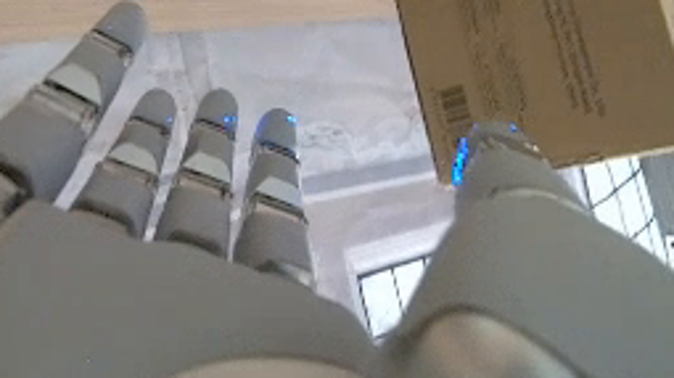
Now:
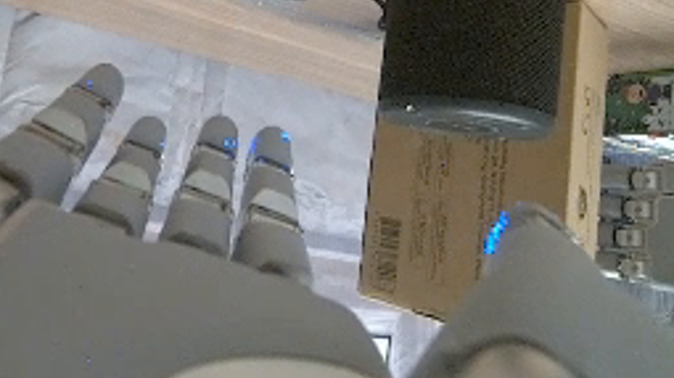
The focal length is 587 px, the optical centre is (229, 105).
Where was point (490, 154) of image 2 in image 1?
out of view
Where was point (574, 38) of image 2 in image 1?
out of view
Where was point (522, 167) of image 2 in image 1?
out of view
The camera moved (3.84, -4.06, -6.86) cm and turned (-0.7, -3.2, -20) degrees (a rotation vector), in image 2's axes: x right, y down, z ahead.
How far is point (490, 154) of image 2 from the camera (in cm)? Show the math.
In image 1: out of view, so can't triangulate
Depth ≈ 39.8 cm
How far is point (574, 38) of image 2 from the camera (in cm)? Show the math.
In image 1: out of view, so can't triangulate
Depth ≈ 38.2 cm
